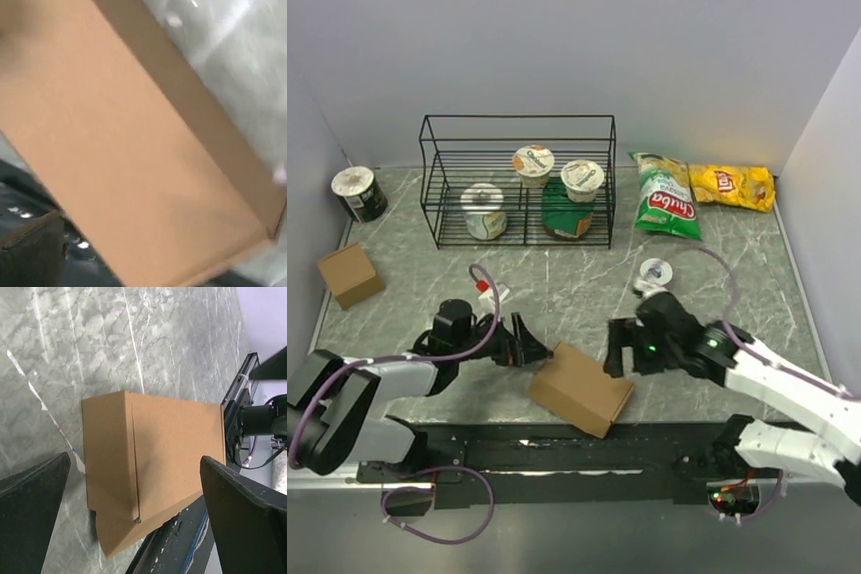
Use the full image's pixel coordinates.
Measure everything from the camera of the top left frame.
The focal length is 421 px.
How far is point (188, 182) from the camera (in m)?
0.20
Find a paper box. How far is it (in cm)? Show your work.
Location: (117, 154)
Edge pixels: (36, 177), (186, 62)
Apparent size = √((186 - 36)² + (177 - 62)²) = 189 px
Real size ≈ 10.4 cm
Distance from the camera = focal length · real size / apparent size = 421 · 10.4 / 189 = 23.2 cm
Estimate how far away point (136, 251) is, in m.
0.23
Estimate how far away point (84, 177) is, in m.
0.22
